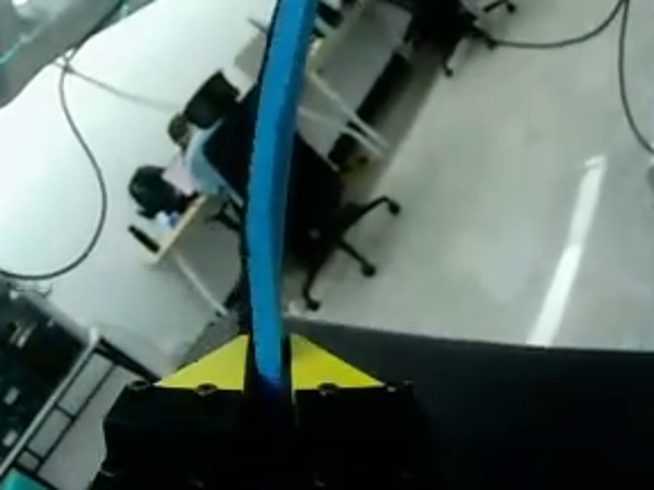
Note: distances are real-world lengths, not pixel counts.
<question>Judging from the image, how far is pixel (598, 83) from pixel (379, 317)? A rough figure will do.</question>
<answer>1.3 m</answer>
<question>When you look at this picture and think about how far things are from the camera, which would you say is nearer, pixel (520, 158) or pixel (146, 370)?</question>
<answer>Pixel (520, 158), it seems.</answer>
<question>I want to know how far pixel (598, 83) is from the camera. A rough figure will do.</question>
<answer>Around 1.6 m.</answer>
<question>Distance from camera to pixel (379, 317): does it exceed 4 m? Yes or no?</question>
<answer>No.</answer>
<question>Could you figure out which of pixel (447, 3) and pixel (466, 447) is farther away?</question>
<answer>Pixel (447, 3), by depth.</answer>
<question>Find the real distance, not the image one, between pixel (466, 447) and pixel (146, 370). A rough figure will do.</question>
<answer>2.9 m</answer>
